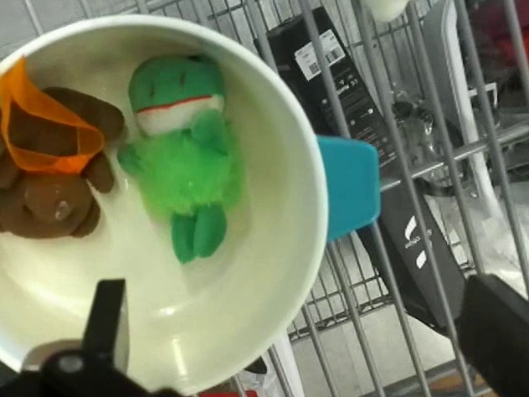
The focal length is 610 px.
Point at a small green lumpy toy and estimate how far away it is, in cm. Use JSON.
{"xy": [184, 157], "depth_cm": 21.0}
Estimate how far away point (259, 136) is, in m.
0.21
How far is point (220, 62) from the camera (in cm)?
20.2
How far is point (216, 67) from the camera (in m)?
0.21
